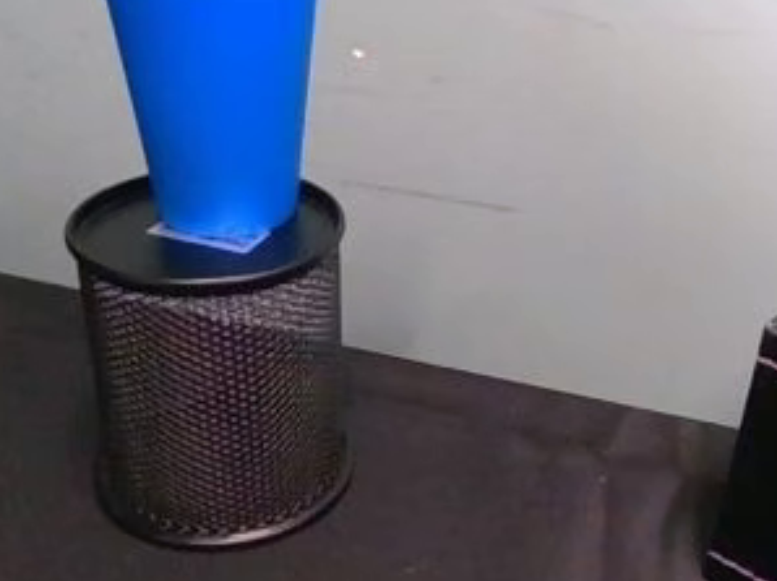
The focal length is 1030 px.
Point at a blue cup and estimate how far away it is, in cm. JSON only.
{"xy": [212, 1], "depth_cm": 26.5}
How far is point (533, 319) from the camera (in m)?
0.71
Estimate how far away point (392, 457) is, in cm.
37.3
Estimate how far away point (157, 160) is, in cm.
30.2
